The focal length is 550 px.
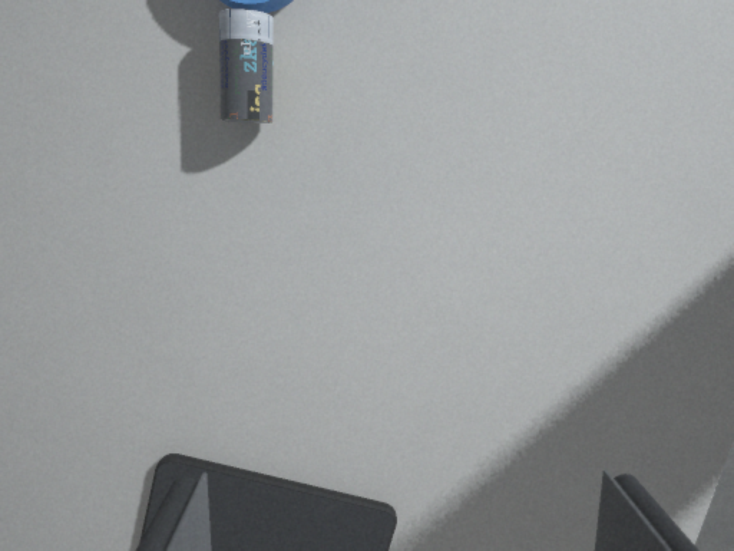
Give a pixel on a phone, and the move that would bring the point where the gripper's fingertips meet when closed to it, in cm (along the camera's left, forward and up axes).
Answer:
(275, 511), offset (6.2, 22.8, -9.6)

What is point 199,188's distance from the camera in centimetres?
30.0

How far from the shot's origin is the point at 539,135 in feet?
0.973

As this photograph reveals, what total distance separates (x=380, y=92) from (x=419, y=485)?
0.760ft

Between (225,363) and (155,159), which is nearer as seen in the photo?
(155,159)

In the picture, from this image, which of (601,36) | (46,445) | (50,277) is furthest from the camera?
(46,445)

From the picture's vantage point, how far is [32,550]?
345 mm

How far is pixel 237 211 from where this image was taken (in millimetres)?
303

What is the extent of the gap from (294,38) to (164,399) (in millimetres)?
216

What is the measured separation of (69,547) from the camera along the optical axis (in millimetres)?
345

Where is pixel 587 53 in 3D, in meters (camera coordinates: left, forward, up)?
(-0.115, 0.288, 0.115)

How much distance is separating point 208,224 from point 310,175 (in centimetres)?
6.2

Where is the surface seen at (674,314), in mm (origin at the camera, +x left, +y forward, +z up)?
(-177, 318, -23)

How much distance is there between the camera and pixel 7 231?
304 mm

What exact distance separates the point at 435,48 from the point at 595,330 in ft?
0.595

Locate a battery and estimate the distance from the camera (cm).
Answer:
(245, 66), 26.3 cm

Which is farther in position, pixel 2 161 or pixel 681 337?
pixel 681 337

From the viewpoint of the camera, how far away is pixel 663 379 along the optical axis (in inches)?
12.86

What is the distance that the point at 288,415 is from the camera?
1.078 feet
